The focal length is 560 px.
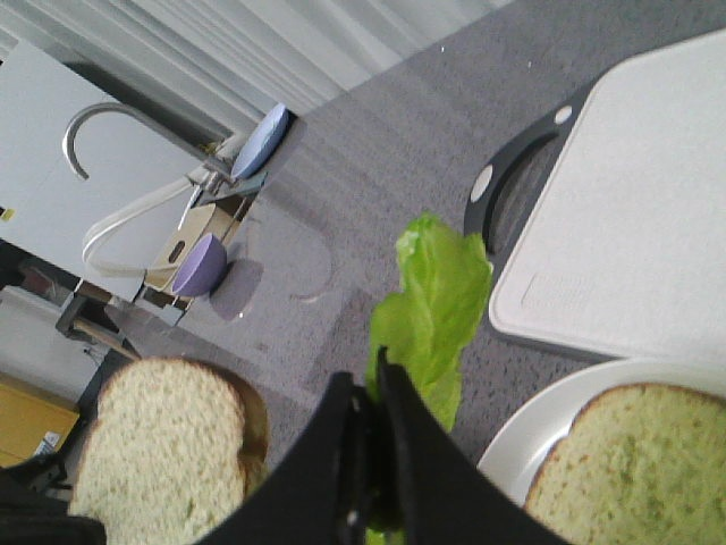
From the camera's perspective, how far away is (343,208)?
0.740 metres

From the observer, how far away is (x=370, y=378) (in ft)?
0.357

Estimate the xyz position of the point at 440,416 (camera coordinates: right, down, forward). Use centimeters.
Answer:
(1.9, 3.8, 13.4)

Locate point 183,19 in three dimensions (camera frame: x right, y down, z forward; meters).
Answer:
(-0.362, -0.491, 1.157)

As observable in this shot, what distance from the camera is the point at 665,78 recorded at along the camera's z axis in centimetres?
38.5

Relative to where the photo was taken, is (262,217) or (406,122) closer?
(406,122)

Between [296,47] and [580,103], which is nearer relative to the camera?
[580,103]

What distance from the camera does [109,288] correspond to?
1704 mm

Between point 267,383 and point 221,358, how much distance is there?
0.183m

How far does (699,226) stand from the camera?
30.3 centimetres

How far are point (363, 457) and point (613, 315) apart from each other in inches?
10.22

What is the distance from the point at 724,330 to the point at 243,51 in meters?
1.068

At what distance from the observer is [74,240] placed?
5.448ft

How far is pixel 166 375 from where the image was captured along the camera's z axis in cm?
27.3

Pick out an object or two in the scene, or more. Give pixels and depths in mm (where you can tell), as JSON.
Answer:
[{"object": "ruffled green lettuce leaf", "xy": [437, 307], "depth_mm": 130}, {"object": "curved tap", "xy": [107, 108]}, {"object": "purple cup", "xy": [202, 262], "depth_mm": 999}]

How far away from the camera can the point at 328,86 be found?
1.080 meters

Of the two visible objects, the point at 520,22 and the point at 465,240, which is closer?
the point at 465,240

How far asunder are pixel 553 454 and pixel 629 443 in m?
0.042
